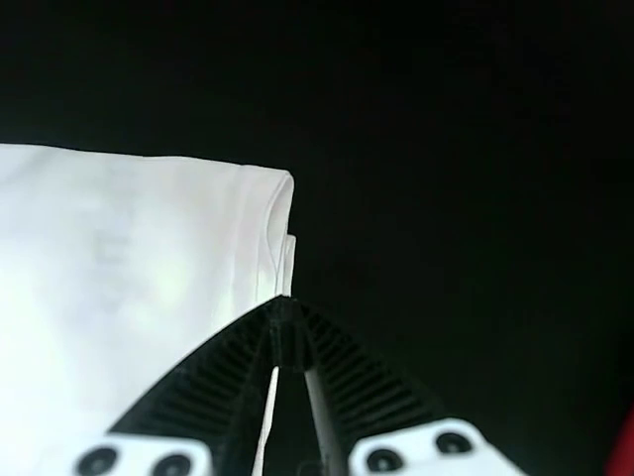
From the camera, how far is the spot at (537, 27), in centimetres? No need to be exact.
23 centimetres or so.
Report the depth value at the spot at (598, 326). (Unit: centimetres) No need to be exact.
Depth: 21 centimetres.
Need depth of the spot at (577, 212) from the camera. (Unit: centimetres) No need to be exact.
The camera is 22 centimetres from the spot at (577, 212).
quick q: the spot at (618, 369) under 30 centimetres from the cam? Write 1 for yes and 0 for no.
1
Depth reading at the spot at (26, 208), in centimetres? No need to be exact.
22 centimetres or so.
